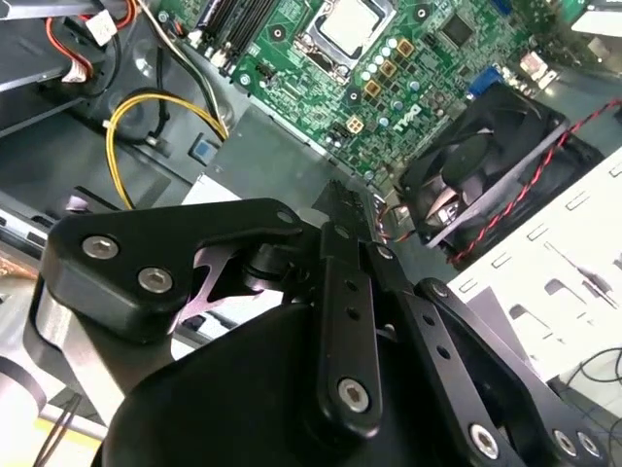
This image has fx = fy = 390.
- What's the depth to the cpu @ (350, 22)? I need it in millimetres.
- 277 millimetres
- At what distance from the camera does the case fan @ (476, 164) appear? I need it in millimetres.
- 220 millimetres
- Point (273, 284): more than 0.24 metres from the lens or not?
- No
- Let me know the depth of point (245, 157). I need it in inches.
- 9.5 inches
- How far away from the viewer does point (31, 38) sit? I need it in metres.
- 0.252 metres
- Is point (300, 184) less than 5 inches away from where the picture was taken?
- No
